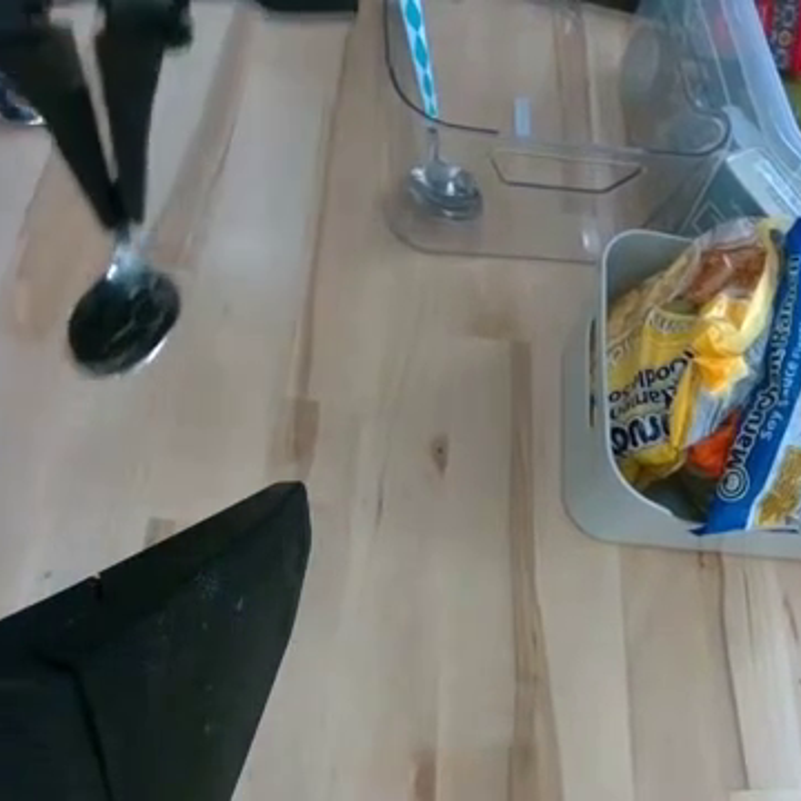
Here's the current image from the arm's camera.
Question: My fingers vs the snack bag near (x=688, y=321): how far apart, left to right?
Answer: 65 millimetres to the right

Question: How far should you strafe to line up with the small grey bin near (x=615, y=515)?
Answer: 37 millimetres to the right

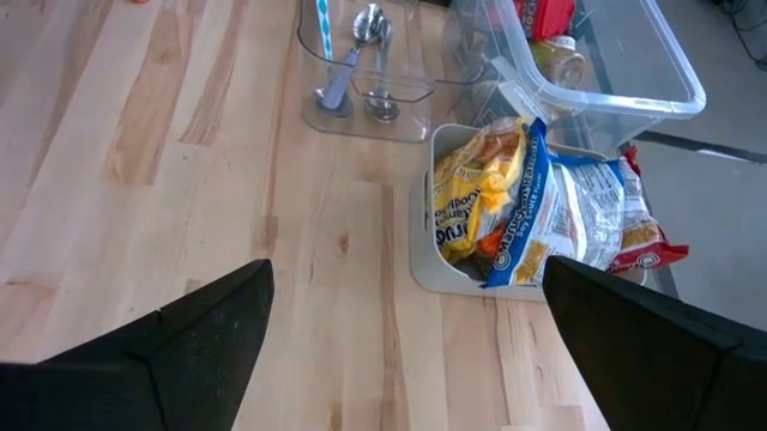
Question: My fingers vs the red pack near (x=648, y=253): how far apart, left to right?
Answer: 207 millimetres to the right

